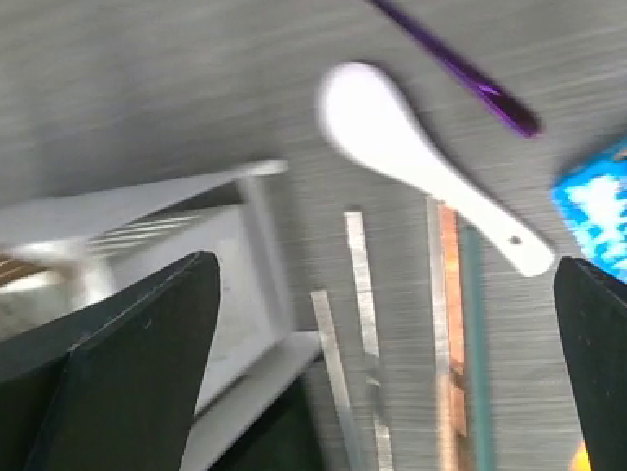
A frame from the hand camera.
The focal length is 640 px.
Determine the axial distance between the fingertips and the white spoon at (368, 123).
13.1 centimetres

